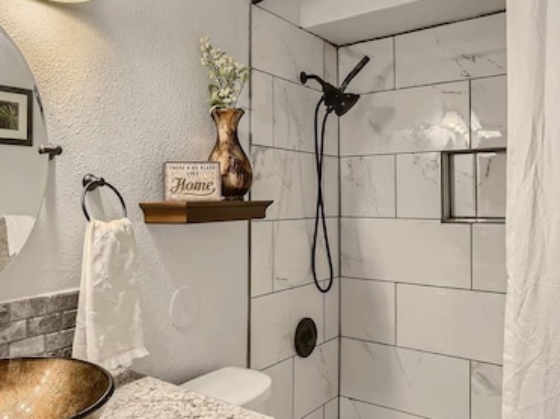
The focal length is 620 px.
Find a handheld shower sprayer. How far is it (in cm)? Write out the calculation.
Pixel: (335, 107)
Edge pixels: (317, 288), (356, 62)
Span in pixels = √((356 − 317)² + (288 − 62)²) = 229 px
Actual span ≈ 88.4 cm
Distance = focal length × actual span / span in pixels = 620 × 88.4 / 229 = 239.3 cm
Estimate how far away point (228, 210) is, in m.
1.806
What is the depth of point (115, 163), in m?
1.675
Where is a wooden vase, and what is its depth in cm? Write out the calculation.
Pixel: (230, 154)
Edge pixels: (224, 107), (237, 199)
Span in pixels = √((237 − 224)² + (199 − 107)²) = 93 px
Actual span ≈ 27.6 cm
Distance = focal length × actual span / span in pixels = 620 × 27.6 / 93 = 184.0 cm
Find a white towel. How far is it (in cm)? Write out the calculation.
Pixel: (109, 297)
Edge pixels: (109, 222), (109, 368)
Span in pixels = 368 − 222 = 146 px
Actual span ≈ 36.4 cm
Distance = focal length × actual span / span in pixels = 620 × 36.4 / 146 = 154.6 cm
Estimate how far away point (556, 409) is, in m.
1.633
